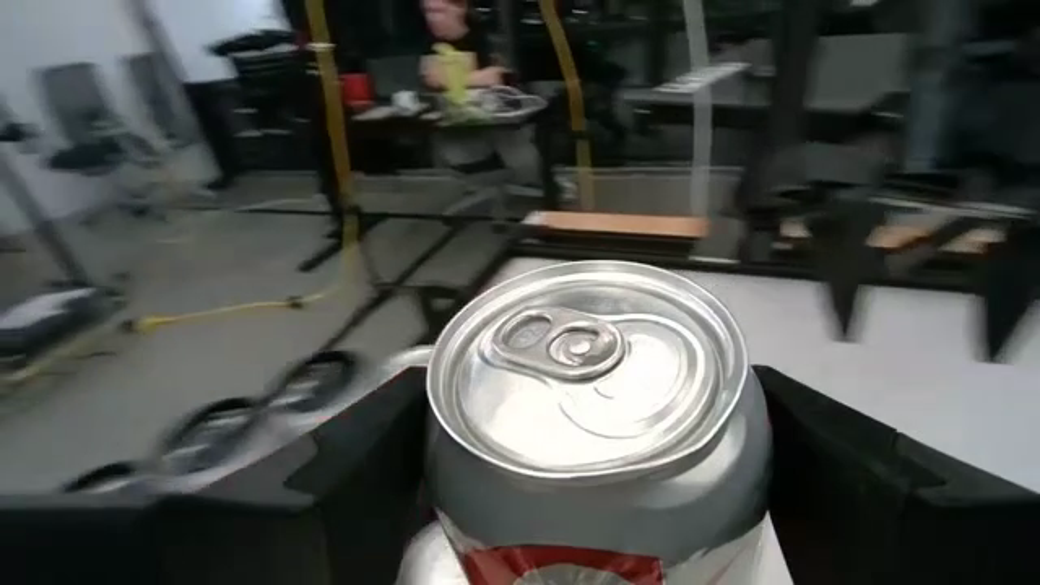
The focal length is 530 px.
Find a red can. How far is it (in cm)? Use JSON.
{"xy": [593, 405], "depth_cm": 8.7}
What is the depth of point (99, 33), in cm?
357.3
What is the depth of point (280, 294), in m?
2.688
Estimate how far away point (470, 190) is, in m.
3.158
